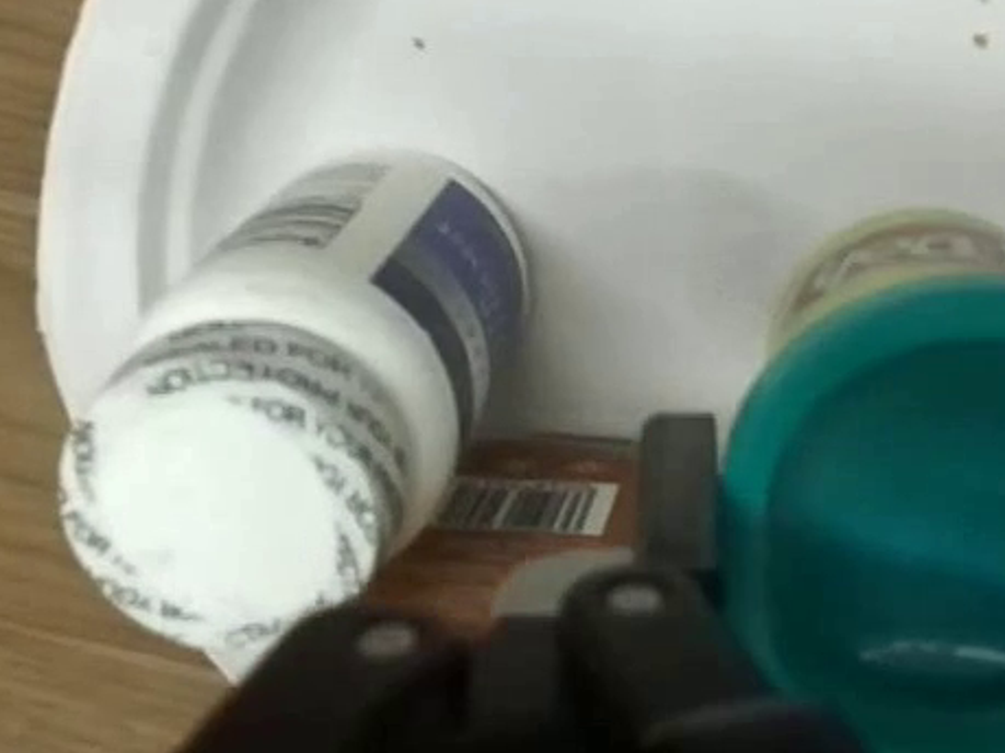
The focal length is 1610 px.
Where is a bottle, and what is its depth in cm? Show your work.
Location: (320, 373)
Edges: (181, 280), (431, 520)
Size in the image = sqrt((431 - 181)**2 + (520 - 280)**2) = 347 px
True size ~ 4.4 cm
Depth = focal length * true size / size in the image = 1610 * 4.4 / 347 = 20.4 cm
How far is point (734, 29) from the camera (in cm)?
24.7
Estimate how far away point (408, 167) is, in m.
0.251
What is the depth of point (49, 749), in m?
0.318
